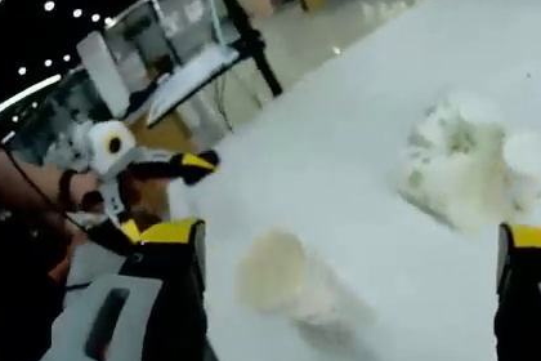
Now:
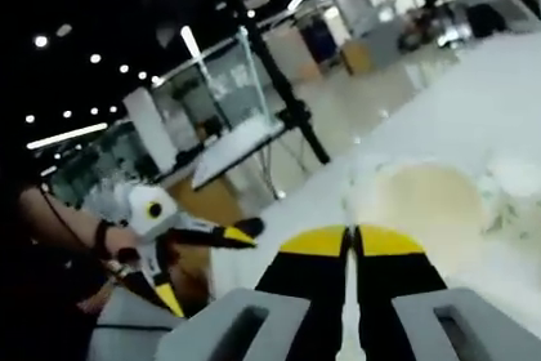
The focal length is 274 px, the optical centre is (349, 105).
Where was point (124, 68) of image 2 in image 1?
[77, 13]
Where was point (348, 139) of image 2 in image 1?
[299, 73]
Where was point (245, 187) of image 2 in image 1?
[196, 123]
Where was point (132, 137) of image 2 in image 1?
[85, 85]
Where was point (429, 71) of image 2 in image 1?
[386, 11]
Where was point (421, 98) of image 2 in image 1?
[376, 37]
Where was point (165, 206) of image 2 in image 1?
[124, 140]
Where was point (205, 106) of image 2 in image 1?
[157, 44]
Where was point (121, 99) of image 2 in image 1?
[75, 46]
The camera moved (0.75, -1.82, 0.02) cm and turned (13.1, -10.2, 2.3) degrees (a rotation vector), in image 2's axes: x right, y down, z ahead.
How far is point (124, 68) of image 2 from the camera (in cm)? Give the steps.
Same point in image 1: (77, 13)
Lens distortion: too large to triangulate
Depth by eye ≈ 395.5 cm
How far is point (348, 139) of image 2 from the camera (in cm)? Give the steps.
Same point in image 1: (299, 73)
Lens distortion: small
Corrected for the turn = (299, 73) rotated by (-13.1, 10.2, -2.3) degrees = (349, 137)
Shift in y = 137 - 139 = -2 px, too small to triangulate
Depth by eye ≈ 307.6 cm
